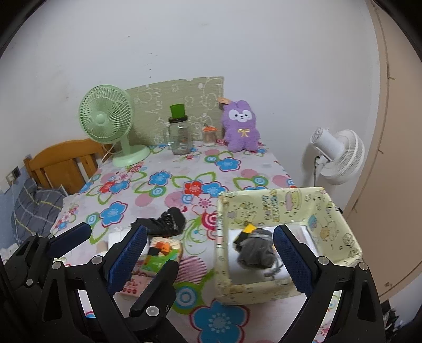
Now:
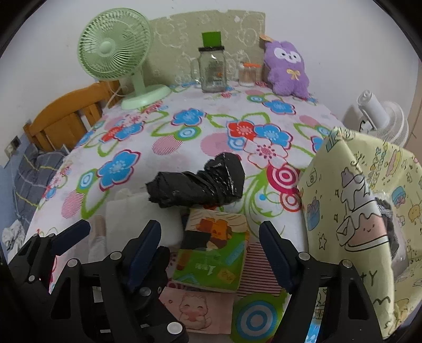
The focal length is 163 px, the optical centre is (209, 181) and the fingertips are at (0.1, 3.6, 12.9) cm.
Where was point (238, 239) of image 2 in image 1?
[175, 252]
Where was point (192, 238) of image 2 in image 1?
[152, 250]
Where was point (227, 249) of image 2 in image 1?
[169, 257]
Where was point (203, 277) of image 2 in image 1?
[155, 268]
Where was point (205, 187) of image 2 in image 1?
[160, 226]
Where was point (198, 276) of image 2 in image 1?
[153, 268]
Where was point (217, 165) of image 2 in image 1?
[167, 214]
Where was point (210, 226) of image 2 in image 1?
[161, 245]
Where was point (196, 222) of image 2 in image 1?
[154, 243]
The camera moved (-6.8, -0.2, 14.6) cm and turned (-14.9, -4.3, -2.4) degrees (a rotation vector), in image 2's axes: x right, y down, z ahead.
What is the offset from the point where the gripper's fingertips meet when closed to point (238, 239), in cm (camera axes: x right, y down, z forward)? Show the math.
Match in image 1: (175, 252)
Lens distortion: too large to triangulate
Depth ≈ 13.5 cm
Right of the camera ≈ 2.5 cm
Down from the camera ≈ 5.1 cm
Offset = (right, down, depth) - fingertips = (2.5, 5.1, 13.5) - (0.1, 3.6, 12.9) = (2.4, 1.5, 0.6) cm
Between the fingers? maybe
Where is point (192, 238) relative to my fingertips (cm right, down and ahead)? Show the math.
Match in image 1: (152, 250)
Lens distortion: too large to triangulate
Depth ≈ 13.4 cm
Right of the camera ≈ -1.5 cm
Down from the camera ≈ 5.0 cm
Offset = (right, down, depth) - fingertips = (-1.5, 5.0, 13.4) - (0.1, 3.6, 12.9) = (-1.6, 1.4, 0.5) cm
Between the fingers? maybe
